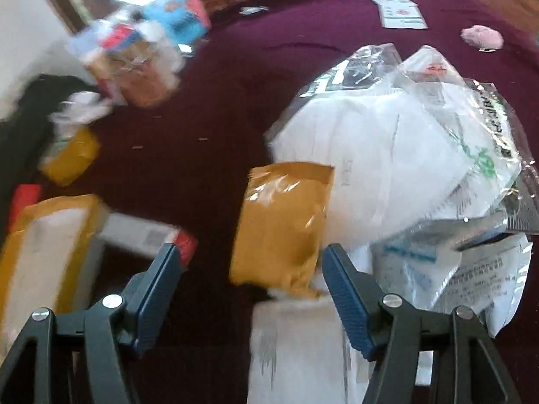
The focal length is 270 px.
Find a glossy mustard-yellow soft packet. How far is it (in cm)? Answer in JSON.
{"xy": [283, 224], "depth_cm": 13.2}
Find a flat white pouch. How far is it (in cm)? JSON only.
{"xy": [300, 358], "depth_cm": 12.1}
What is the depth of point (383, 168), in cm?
12.1
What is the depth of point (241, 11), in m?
0.521
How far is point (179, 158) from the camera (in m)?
0.277
